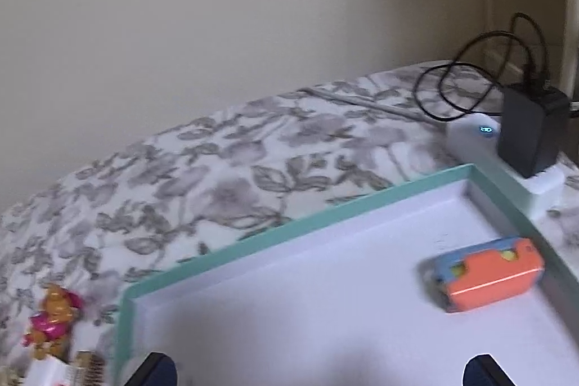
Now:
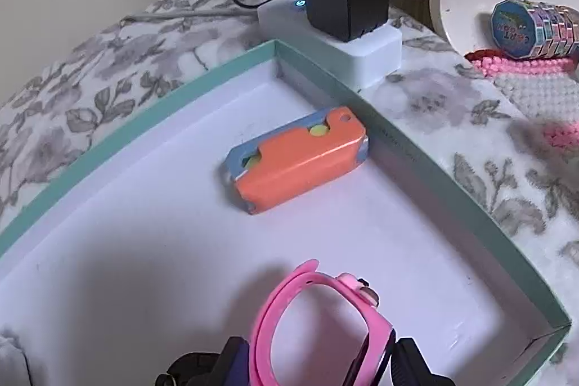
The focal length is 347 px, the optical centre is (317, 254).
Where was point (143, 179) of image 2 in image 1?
[346, 257]
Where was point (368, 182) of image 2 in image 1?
[534, 302]
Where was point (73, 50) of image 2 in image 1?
[248, 104]
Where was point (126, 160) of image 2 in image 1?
[331, 236]
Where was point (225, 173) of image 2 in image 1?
[425, 272]
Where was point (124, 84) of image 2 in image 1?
[318, 160]
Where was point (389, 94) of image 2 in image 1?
[550, 228]
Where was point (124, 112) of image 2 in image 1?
[318, 187]
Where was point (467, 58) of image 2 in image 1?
out of view
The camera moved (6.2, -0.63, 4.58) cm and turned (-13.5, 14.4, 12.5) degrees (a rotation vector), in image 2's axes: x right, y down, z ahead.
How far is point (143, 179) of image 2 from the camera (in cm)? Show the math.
Match in image 1: (346, 257)
Lens distortion: too large to triangulate
Depth by eye ≈ 19.6 cm
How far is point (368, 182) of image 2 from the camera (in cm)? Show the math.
Match in image 1: (534, 302)
Lens distortion: too large to triangulate
Depth by eye ≈ 17.7 cm
